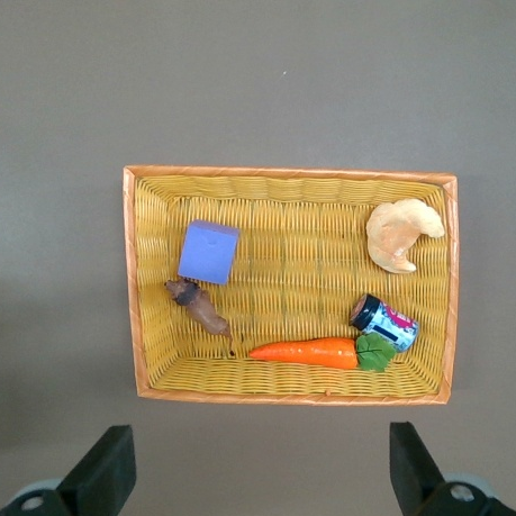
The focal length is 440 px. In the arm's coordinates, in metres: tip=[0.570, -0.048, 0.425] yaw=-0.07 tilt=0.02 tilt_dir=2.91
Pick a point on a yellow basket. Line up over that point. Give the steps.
Yellow basket: pixel (304, 269)
Where the gripper would land: (287, 280)
Error right in the picture: about 0.022 m
Error up in the picture: about 0.016 m
Picture right, in the arm's axes = (cos(yaw), sin(yaw)) = (cos(-0.07), sin(-0.07)) = (0.998, -0.070)
Picture up, in the arm's axes = (-sin(yaw), cos(yaw)) = (0.070, 0.998)
Move = error right * picture right + error up * picture up = 0.022 * (0.998, -0.070) + 0.016 * (0.070, 0.998) = (0.023, 0.014) m
New position = tip + move = (0.570, -0.048) + (0.023, 0.014) = (0.593, -0.034) m
Distance to move = sqrt(0.023^2 + 0.014^2) = 0.027 m
Lined up before the move (within 0.02 m)? 0.027 >= 0.02, so no
